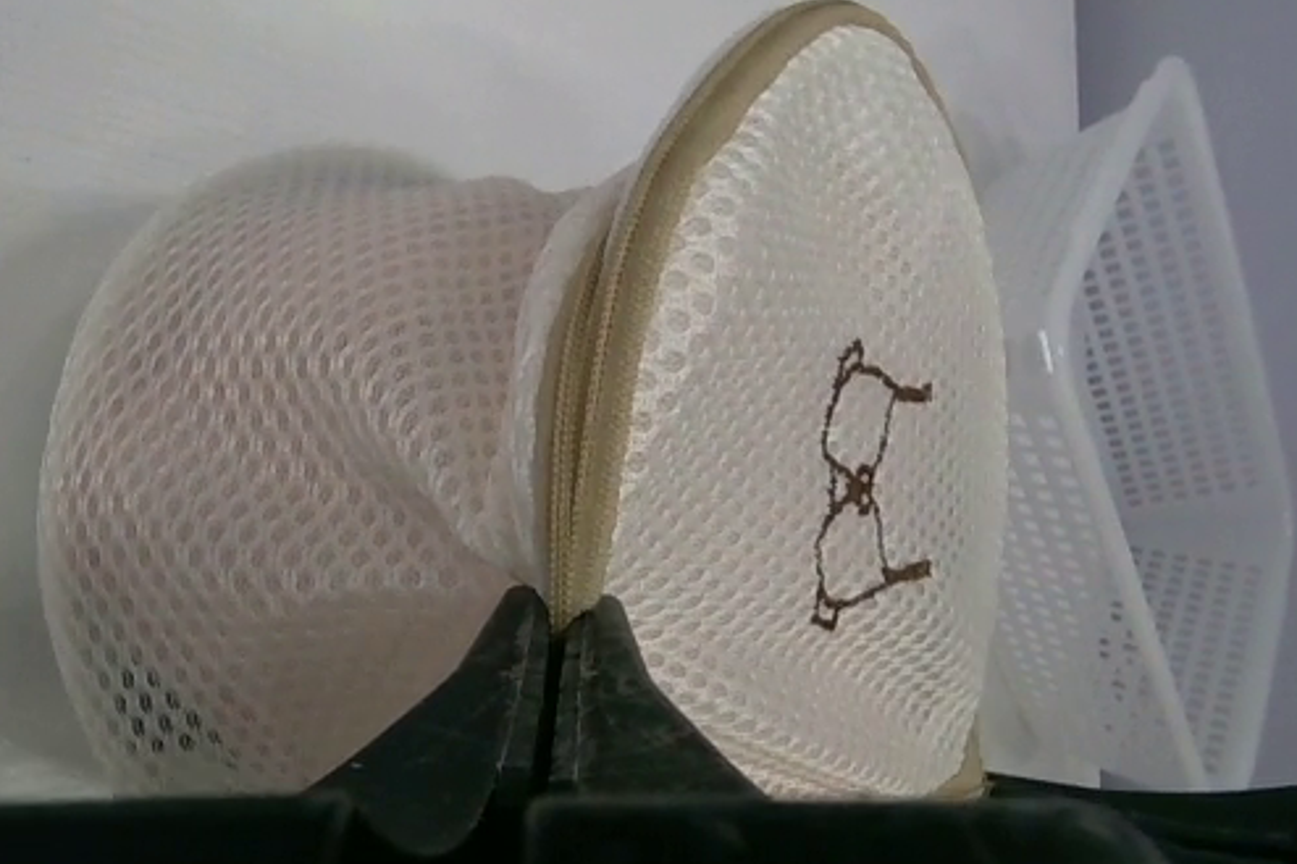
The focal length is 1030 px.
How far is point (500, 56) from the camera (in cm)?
32.6
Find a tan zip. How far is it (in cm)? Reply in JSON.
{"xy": [605, 319], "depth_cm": 13.7}
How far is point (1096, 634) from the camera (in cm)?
47.4
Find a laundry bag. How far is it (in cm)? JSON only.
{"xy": [691, 389], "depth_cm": 15.4}
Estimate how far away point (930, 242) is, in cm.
20.4
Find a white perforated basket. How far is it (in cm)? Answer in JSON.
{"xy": [1125, 573], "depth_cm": 43.1}
